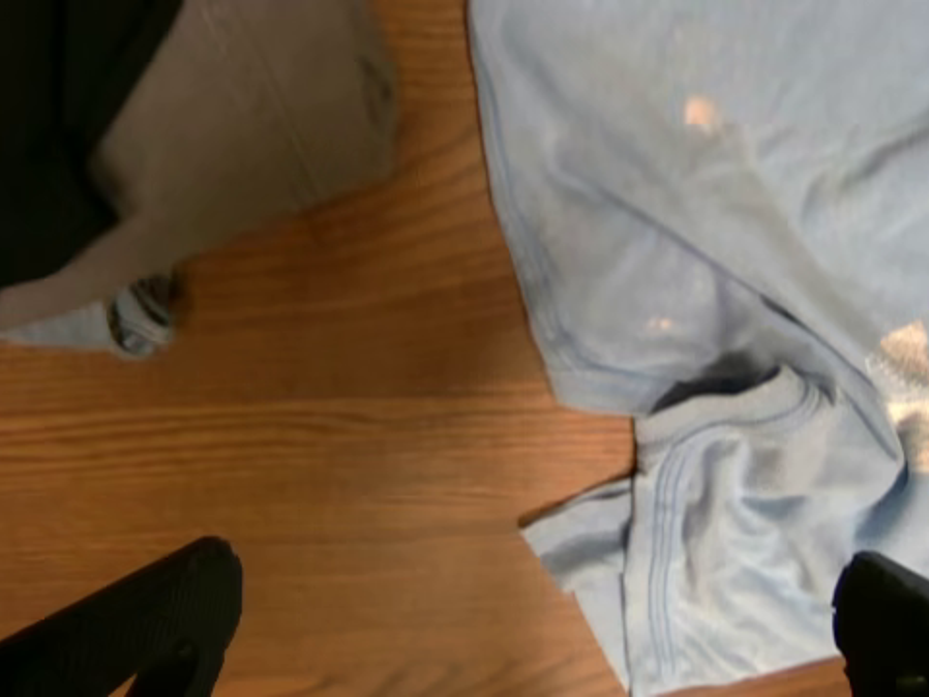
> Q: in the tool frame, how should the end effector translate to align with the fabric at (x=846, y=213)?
Right by 0.132 m, up by 0.006 m.
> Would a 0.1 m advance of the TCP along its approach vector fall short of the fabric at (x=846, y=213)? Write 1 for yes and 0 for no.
1
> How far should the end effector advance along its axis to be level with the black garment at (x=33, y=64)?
About 0.102 m.
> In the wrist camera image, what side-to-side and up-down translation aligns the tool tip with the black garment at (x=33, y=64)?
Left by 0.128 m, up by 0.068 m.
